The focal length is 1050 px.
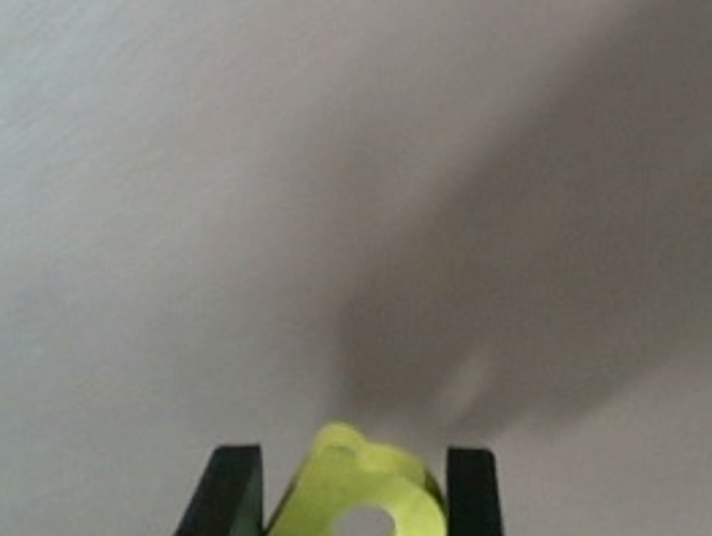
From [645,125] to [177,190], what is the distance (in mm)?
76

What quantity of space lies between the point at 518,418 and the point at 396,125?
57 millimetres

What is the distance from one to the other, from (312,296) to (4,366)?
0.185ft

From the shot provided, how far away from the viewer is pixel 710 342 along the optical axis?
17.6 cm

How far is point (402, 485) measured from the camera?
0.496 ft

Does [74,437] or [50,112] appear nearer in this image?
[50,112]

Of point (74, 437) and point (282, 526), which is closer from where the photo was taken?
point (282, 526)

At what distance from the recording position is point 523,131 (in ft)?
0.54

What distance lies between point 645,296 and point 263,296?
0.210ft

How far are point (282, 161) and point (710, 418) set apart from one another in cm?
8.6

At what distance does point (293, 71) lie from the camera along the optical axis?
164 millimetres

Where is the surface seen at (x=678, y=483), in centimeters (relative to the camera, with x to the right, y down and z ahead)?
(5.7, 3.8, 18.8)

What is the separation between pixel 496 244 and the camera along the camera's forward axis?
17.2cm

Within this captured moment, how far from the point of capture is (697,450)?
18.5 centimetres

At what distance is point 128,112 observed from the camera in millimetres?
169

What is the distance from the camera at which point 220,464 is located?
0.16 meters

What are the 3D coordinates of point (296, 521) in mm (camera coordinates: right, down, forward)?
(-8, 35, 155)

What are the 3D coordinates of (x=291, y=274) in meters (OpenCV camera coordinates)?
(-0.011, 0.001, 0.178)

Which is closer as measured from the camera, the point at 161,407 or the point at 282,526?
the point at 282,526

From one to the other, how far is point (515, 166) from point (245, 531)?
68 millimetres

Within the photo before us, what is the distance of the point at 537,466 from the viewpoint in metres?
0.19
